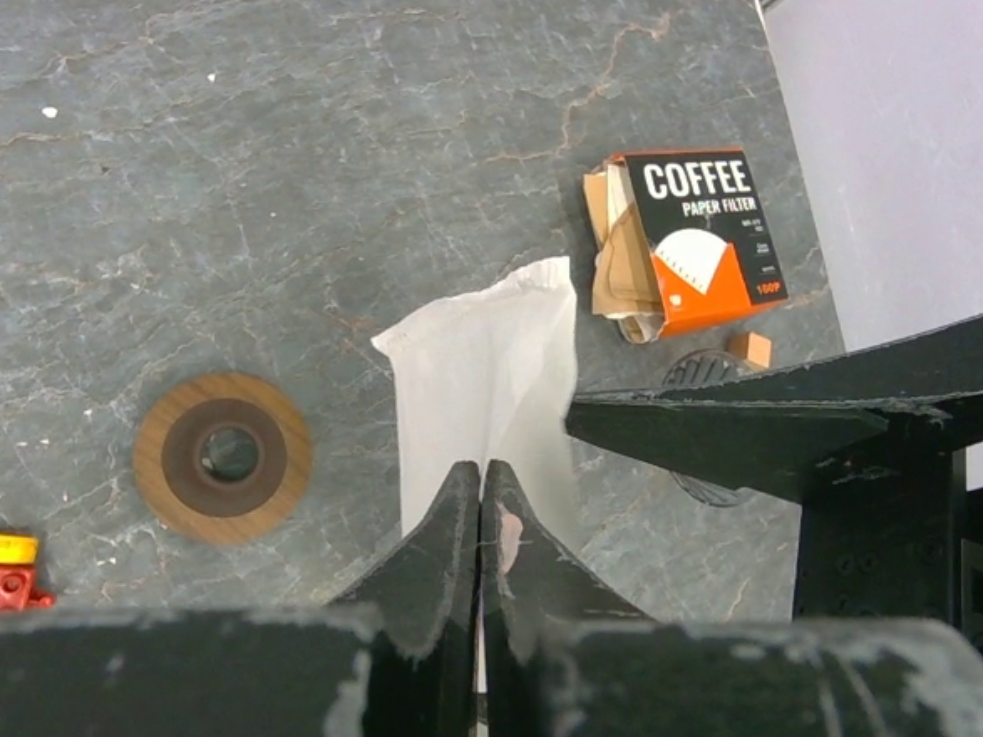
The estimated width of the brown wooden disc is 98 millimeters.
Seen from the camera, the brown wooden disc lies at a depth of 414 millimeters.
